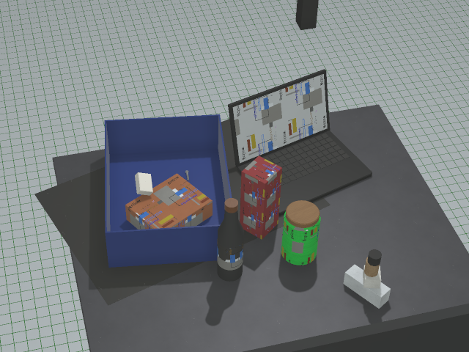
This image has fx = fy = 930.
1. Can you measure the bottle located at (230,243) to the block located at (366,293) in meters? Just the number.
0.34
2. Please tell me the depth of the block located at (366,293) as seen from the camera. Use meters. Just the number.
2.15
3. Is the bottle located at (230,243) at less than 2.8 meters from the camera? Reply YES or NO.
YES
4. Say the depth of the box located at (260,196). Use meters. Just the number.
2.20
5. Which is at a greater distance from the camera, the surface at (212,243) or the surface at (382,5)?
surface at (382,5)
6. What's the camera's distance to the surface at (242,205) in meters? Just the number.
2.26
